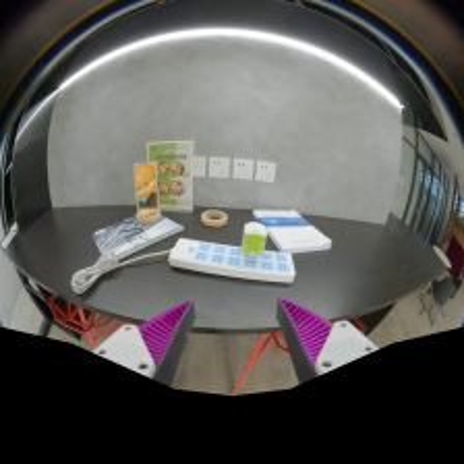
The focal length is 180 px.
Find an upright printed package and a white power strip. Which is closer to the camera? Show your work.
Upright printed package: pixel (150, 191), depth ~ 60.6 cm
White power strip: pixel (218, 259), depth ~ 45.4 cm
Depths: 45.4 < 60.6
Closer: white power strip
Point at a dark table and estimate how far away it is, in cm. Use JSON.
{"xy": [83, 233], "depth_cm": 55.0}
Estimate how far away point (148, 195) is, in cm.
60.7
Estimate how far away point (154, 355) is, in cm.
7.6
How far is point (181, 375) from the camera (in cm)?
94.7
